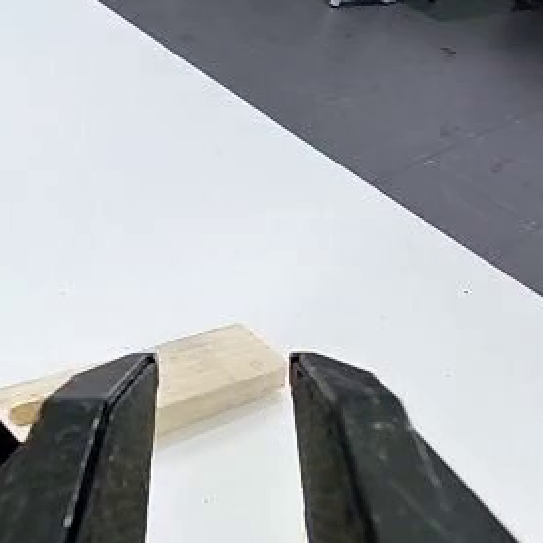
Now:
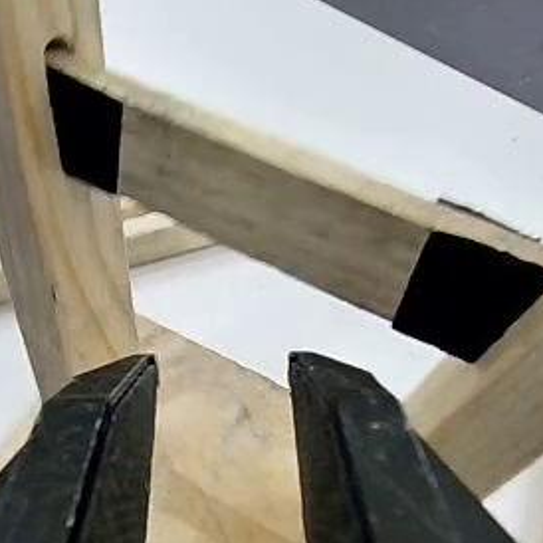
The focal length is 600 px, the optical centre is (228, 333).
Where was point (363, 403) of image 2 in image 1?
on the gripper
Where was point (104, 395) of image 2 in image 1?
on the gripper
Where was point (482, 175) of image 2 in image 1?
[438, 322]
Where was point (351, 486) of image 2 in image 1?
on the gripper
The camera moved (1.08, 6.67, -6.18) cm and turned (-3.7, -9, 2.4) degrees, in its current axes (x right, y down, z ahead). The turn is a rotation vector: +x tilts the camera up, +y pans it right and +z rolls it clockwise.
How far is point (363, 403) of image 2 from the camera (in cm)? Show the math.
Match in image 1: it moves with the camera, so can't triangulate
Estimated depth ≈ 7.6 cm
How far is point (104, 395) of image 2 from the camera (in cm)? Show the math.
Match in image 1: it moves with the camera, so can't triangulate
Estimated depth ≈ 7.9 cm
